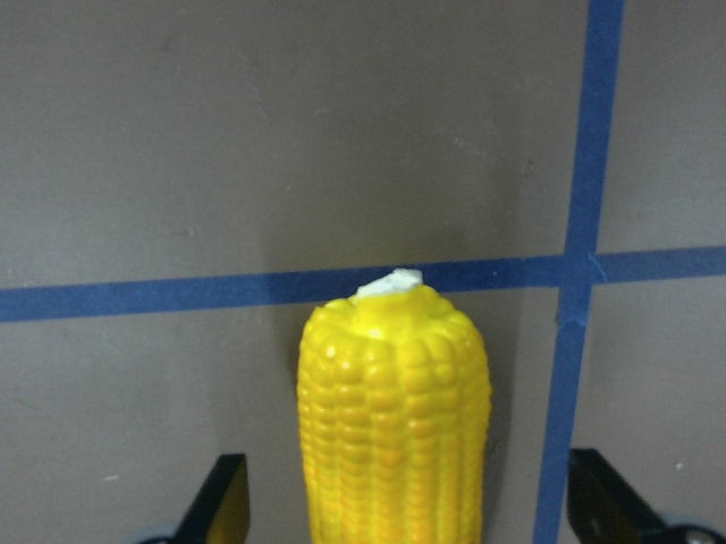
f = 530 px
(1) How far away does the point at (x=332, y=218) sit from the point where this was shot? I need it in centimetres. Just the number.
Solution: 14.8
(2) Is the point at (x=177, y=36) located more distant from the camera compared to the point at (x=103, y=373)? Answer yes or no.
Solution: No
(3) Find the distance between the point at (x=263, y=358) and the camera. I need it in centimetres. Just the number.
Solution: 16.1
(4) If I drew a straight line from the point at (x=103, y=373) to the point at (x=596, y=292), how long would it be? I need it in centimetres. Just the number.
Solution: 15.2
(5) Give me the range from the camera to the point at (x=255, y=200). I need it in centimetres. Just the number.
Solution: 14.4
(6) Next: the point at (x=596, y=292) or the point at (x=343, y=28), which is closer to the camera?
Solution: point at (x=343, y=28)
